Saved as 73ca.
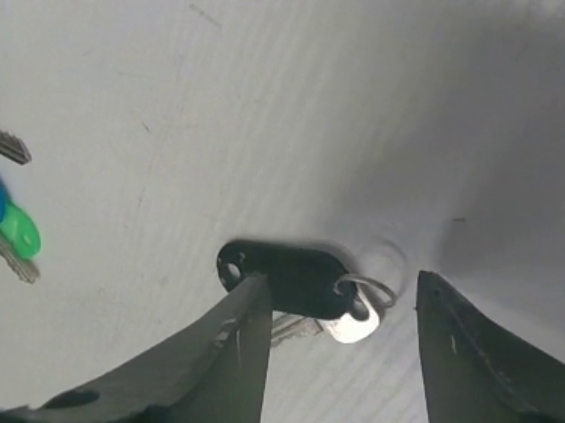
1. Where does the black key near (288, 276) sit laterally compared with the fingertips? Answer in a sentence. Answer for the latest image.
The sideways correction needed to align the end effector with the black key near (288, 276) is 0.6 inches left.
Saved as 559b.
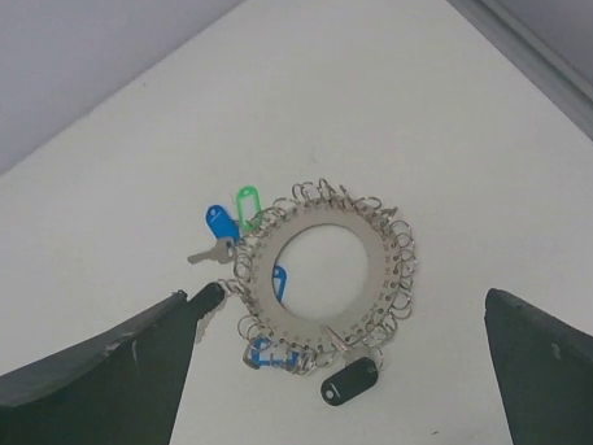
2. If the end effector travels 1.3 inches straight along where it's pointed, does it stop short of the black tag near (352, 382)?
yes
